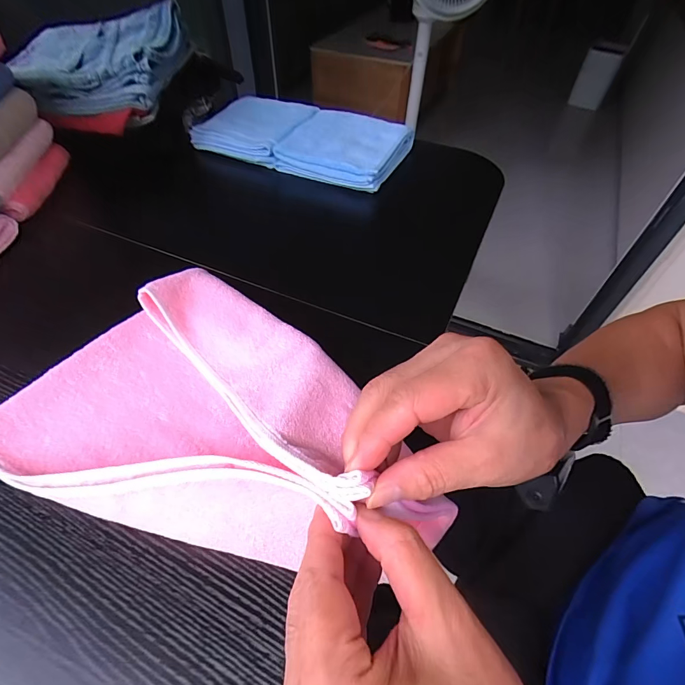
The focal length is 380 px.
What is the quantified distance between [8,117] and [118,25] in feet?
0.83

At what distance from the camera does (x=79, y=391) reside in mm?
335

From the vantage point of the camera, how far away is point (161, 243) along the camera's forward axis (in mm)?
785

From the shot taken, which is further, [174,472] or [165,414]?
[165,414]

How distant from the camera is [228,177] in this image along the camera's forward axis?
658mm

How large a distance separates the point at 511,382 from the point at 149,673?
10.66 inches

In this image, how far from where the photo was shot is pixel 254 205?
2.371 feet

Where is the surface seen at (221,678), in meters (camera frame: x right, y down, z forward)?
(-0.072, 0.200, 0.228)

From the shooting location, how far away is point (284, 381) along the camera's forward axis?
30.0 cm

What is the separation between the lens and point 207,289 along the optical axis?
39.3 centimetres

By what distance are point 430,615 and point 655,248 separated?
1103mm

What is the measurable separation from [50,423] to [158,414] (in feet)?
0.28

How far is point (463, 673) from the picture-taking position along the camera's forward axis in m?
0.14

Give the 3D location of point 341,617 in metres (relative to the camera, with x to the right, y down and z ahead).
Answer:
(0.000, 0.103, 0.143)

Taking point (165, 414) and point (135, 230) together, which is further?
point (135, 230)

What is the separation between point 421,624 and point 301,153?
1.934 ft

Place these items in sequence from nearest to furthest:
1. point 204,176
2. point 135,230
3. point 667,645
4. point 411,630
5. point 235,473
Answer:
1. point 411,630
2. point 235,473
3. point 667,645
4. point 204,176
5. point 135,230

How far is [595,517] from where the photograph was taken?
0.42 meters

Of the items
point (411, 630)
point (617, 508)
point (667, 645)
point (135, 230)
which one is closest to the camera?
point (411, 630)

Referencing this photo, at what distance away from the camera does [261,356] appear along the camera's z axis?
33.7 centimetres

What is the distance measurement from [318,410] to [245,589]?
126mm

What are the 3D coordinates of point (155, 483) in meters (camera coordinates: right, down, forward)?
(-0.119, 0.090, 0.243)

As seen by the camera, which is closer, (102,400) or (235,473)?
(235,473)
